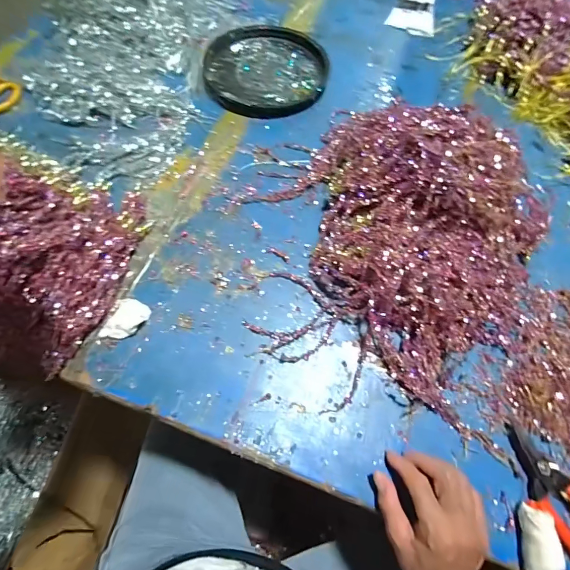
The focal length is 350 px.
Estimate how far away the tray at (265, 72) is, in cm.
62.9
